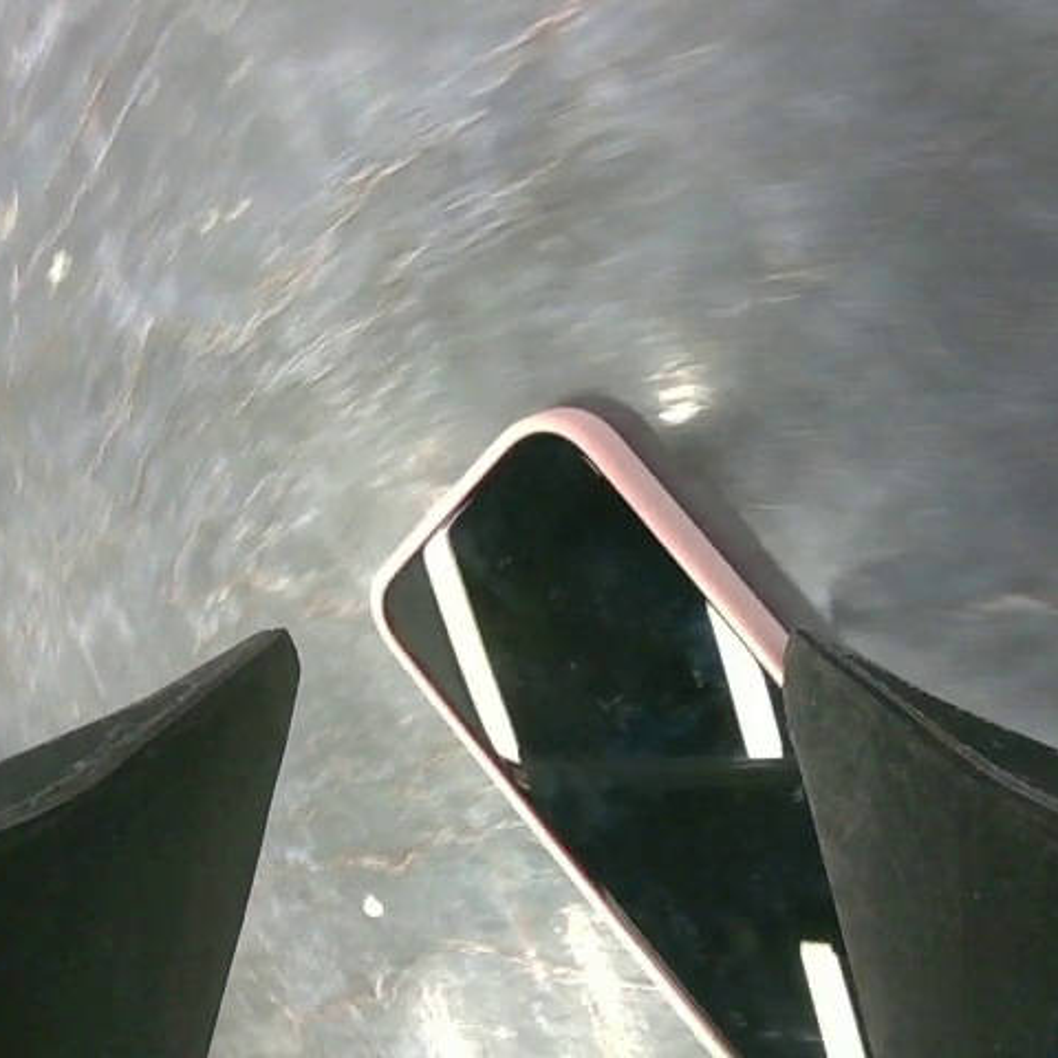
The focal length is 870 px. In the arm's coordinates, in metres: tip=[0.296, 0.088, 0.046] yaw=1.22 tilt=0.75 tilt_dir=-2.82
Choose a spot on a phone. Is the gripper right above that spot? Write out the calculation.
Phone: pixel (560, 607)
Going straight down, the gripper lands at: (610, 597)
Offset right in the picture ≈ -0.011 m
Offset up in the picture ≈ -0.004 m
Picture right, in the arm's axes = (cos(yaw), sin(yaw)) = (cos(1.22), sin(1.22)) = (0.344, 0.939)
Picture up, in the arm's axes = (-sin(yaw), cos(yaw)) = (-0.939, 0.344)
Move = offset right × picture right + offset up × picture up = -0.011 × (0.344, 0.939) + (-0.004) × (-0.939, 0.344) = (0.000, -0.012) m
New position = tip + move = (0.296, 0.088) + (0.000, -0.012) = (0.296, 0.076) m
Distance to move = √(0.000² + (-0.012)²) = 0.012 m
Lined up (within 0.02 m)? 0.012 < 0.02, so yes
